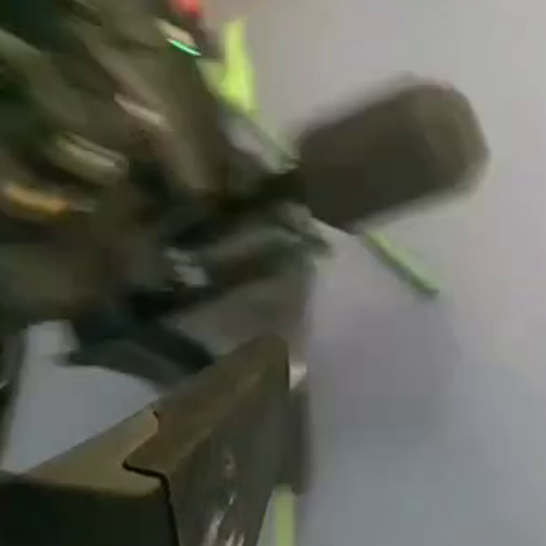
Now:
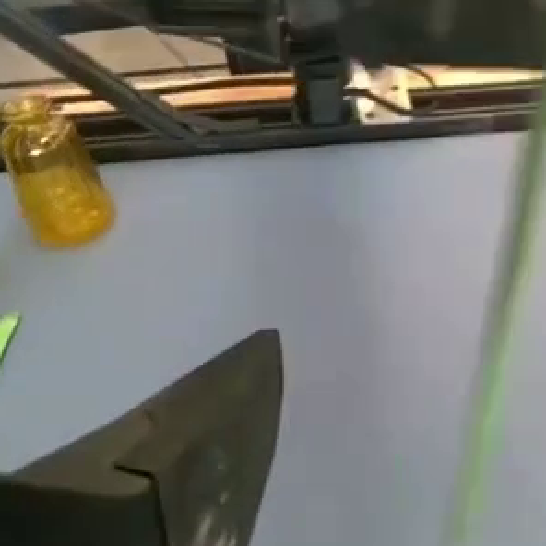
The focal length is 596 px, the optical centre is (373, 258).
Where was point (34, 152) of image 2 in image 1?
out of view
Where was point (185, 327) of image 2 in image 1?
out of view
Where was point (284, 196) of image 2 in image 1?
out of view
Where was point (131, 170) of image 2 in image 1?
out of view
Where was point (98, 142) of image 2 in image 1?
out of view
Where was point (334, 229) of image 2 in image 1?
out of view
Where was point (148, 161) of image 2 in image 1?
out of view
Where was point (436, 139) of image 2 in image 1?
out of view
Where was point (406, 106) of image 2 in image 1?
out of view
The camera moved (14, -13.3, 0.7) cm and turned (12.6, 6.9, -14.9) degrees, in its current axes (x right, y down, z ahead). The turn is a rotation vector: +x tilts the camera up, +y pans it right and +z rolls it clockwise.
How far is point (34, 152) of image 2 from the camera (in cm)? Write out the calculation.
Same point in image 1: out of view, so can't triangulate
Depth by eye ≈ 43.0 cm
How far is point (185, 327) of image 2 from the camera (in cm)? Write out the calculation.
Same point in image 1: out of view, so can't triangulate
Depth by eye ≈ 40.4 cm
